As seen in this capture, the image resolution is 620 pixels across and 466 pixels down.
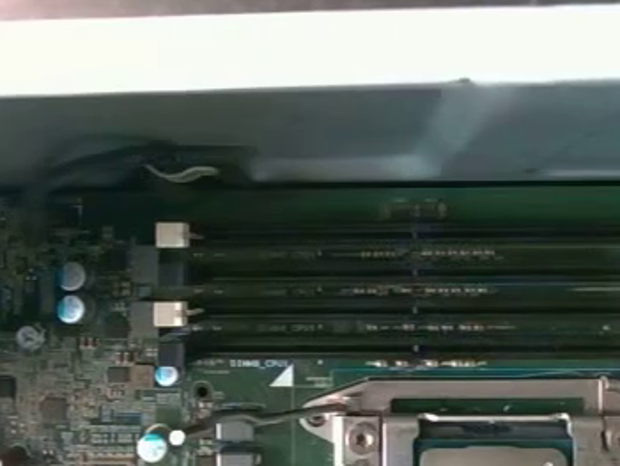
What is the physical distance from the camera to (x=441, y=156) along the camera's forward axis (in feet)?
0.532

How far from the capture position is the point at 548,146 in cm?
14.8

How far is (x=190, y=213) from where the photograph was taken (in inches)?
7.60

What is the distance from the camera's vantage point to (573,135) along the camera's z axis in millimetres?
139

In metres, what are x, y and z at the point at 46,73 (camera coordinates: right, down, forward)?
(-0.018, -0.011, 0.049)

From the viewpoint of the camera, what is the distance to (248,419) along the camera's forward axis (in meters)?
0.188

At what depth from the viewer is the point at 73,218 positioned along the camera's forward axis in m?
0.196

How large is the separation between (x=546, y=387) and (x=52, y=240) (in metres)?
0.140

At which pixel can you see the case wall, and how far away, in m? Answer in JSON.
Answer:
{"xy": [328, 133], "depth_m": 0.149}

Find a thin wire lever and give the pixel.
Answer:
(266, 422)

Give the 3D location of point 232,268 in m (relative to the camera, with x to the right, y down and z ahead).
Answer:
(-0.021, 0.010, 0.190)

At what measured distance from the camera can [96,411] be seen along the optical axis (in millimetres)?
194

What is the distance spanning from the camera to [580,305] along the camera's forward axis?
183 millimetres

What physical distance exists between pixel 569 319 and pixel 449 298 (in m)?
0.032

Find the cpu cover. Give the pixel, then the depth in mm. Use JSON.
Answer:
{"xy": [488, 396], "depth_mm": 184}
